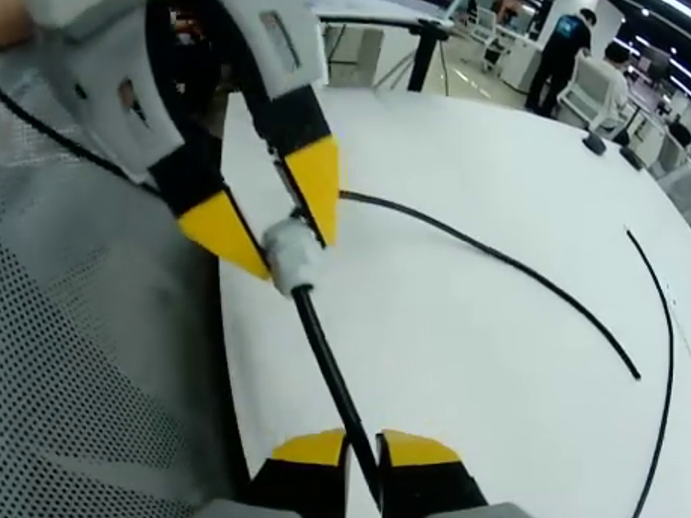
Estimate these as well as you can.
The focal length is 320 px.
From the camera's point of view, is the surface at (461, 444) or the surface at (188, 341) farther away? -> The surface at (188, 341)
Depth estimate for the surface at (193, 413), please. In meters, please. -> Approx. 0.17 metres
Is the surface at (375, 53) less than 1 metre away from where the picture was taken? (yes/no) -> No
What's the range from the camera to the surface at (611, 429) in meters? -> Approx. 0.18 metres
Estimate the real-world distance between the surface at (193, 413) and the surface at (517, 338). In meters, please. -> Approx. 0.25 metres
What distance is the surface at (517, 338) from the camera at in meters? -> Approx. 0.23 metres
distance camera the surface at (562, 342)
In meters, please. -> Approx. 0.23 metres
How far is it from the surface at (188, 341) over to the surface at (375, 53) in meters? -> Approx. 2.35 metres
